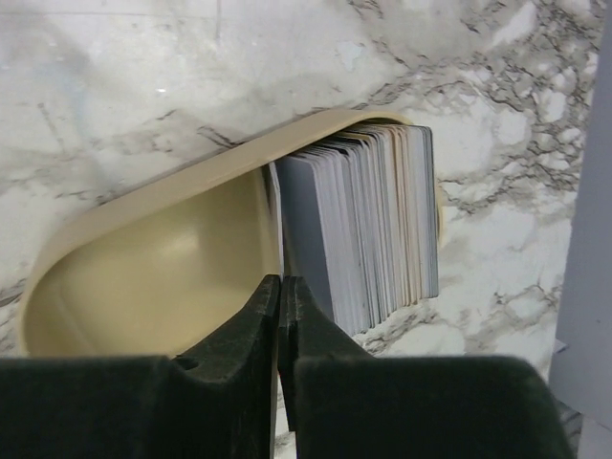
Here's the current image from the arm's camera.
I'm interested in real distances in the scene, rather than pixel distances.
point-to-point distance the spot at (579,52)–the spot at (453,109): 0.120 m
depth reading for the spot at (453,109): 0.254 m
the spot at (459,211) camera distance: 0.283 m
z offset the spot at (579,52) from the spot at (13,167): 0.130 m
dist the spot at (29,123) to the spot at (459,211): 0.247 m
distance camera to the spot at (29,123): 0.159 m
